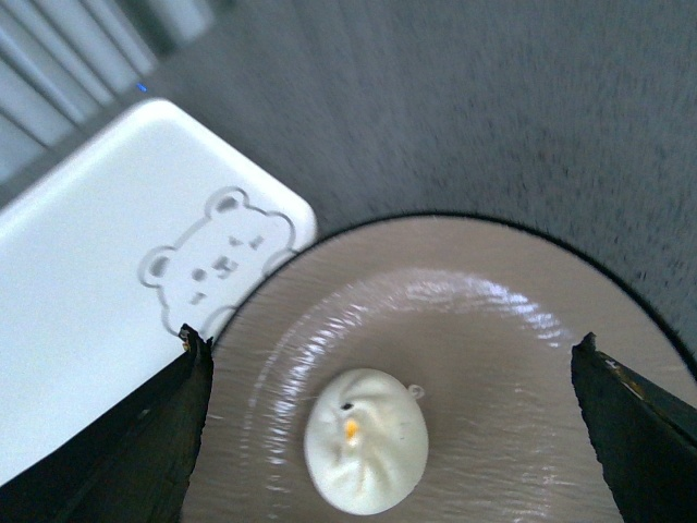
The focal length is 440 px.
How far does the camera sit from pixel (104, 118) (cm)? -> 45.3 centimetres
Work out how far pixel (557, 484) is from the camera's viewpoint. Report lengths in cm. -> 17.4 centimetres
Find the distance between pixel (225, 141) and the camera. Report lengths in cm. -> 38.2 centimetres
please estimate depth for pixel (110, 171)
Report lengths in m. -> 0.411 metres
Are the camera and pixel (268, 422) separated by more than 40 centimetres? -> No
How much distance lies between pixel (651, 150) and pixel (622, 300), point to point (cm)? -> 14.3 centimetres
